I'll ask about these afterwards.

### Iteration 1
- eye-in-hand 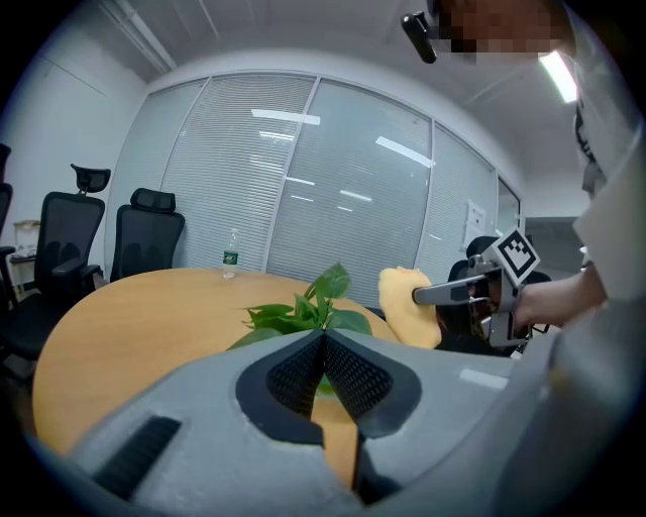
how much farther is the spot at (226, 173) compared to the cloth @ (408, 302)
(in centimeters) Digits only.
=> 69.2

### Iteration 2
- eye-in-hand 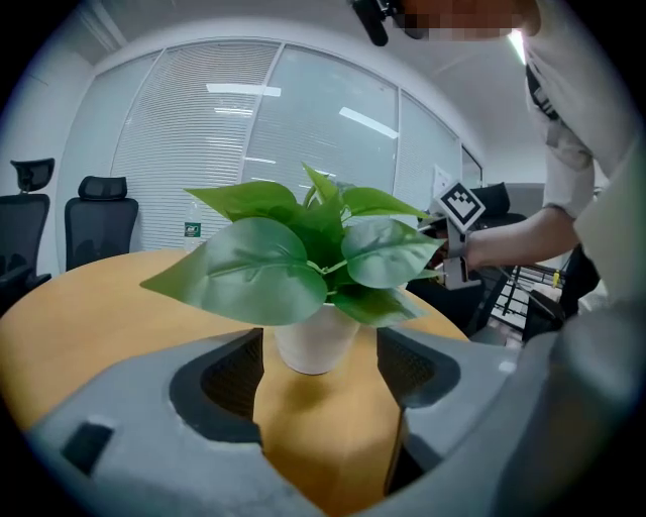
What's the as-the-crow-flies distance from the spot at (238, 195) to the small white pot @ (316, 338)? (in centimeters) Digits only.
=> 12.9
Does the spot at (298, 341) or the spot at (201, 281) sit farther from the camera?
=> spot at (298, 341)
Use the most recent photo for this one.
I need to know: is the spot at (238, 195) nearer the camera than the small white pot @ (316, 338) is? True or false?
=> True

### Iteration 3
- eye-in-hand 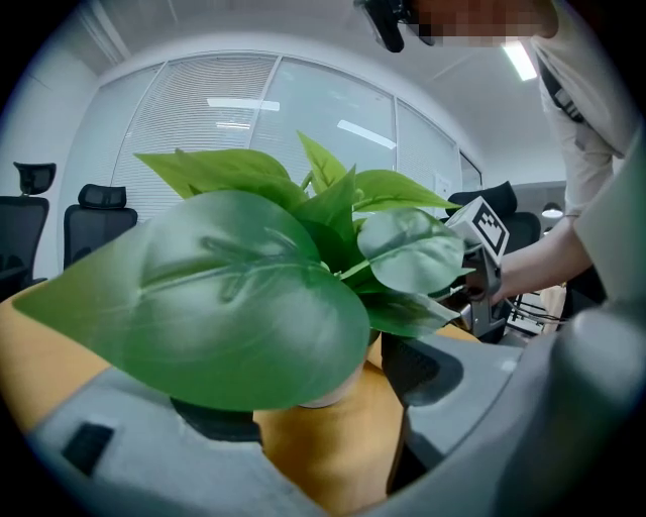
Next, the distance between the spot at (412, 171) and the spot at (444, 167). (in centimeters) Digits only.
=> 61.7

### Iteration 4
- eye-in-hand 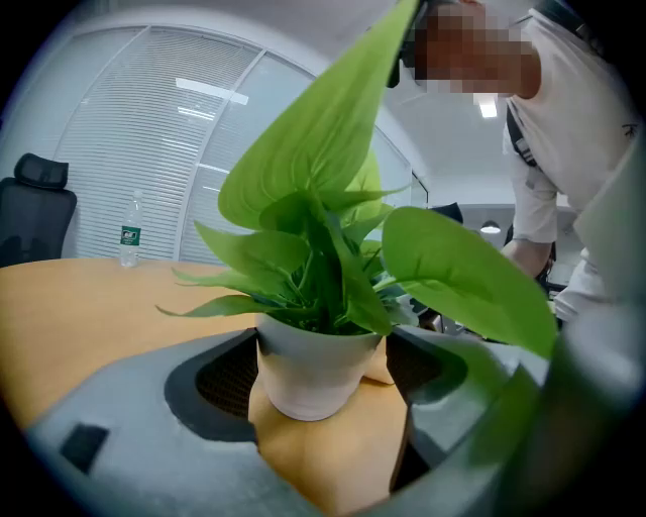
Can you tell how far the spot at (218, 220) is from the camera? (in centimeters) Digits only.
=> 70.2
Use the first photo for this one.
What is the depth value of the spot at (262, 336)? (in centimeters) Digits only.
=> 14.6

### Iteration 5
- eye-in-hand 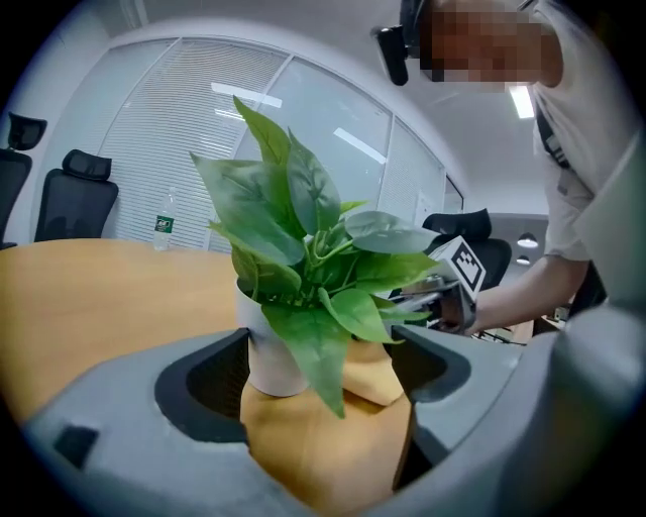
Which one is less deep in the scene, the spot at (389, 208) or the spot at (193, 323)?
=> spot at (193, 323)
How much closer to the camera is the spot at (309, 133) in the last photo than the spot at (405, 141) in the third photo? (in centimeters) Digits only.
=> 20.8
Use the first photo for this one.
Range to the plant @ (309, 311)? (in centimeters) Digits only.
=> 19.9

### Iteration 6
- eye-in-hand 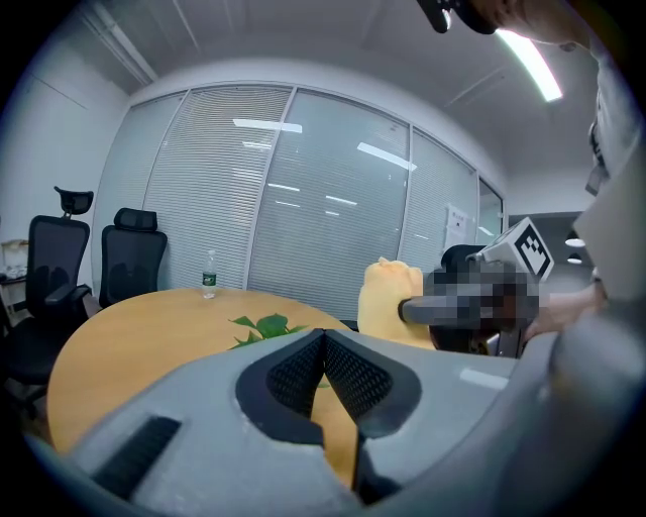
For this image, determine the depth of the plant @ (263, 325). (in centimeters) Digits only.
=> 23.7
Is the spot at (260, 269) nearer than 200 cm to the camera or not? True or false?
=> True
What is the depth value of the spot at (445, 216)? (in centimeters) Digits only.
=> 120.9
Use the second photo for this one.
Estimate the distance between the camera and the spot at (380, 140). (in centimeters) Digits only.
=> 98.4
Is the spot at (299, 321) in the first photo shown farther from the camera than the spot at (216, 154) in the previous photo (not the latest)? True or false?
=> False
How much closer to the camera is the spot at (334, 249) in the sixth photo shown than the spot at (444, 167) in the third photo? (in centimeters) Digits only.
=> 21.2
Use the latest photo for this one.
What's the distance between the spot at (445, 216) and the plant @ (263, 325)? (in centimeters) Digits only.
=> 167.9
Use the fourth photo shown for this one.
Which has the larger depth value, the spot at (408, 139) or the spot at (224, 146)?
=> spot at (408, 139)
